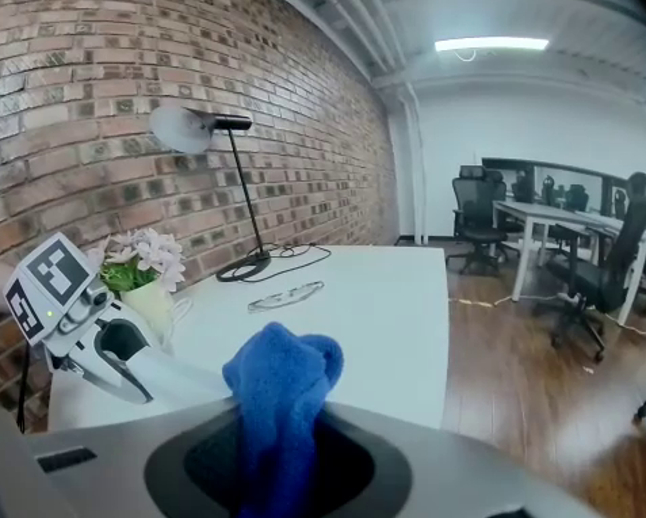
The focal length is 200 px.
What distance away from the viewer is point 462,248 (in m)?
2.864

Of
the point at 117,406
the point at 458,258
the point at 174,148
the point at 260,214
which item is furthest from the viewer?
the point at 458,258

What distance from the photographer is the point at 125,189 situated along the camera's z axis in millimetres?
348

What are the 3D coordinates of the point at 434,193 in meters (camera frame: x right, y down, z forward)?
(1.773, -1.065, 3.143)

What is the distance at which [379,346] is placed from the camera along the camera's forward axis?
0.726ft

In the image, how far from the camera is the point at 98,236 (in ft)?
0.963

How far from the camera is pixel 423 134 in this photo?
2.946 meters

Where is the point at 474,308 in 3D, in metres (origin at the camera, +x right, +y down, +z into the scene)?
(1.278, 0.363, 1.523)

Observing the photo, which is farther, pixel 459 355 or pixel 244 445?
pixel 459 355

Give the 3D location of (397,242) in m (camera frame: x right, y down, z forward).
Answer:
(1.290, -0.307, 3.557)

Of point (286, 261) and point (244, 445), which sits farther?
point (286, 261)

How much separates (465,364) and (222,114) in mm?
1586

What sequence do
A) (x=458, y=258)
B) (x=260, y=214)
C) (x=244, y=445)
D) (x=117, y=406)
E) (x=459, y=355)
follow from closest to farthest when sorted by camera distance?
(x=244, y=445) → (x=117, y=406) → (x=260, y=214) → (x=459, y=355) → (x=458, y=258)

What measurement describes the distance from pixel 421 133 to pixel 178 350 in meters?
3.864

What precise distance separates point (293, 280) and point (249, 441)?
39.5 cm

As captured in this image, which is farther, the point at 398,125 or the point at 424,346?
the point at 398,125

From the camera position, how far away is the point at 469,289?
182.9 cm

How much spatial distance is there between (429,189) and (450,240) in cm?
89.0

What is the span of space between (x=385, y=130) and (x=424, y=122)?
26.90 inches

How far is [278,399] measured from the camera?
2.52 inches

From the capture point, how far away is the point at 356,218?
5.666ft

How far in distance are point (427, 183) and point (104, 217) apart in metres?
3.716

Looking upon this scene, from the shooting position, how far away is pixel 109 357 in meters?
0.124
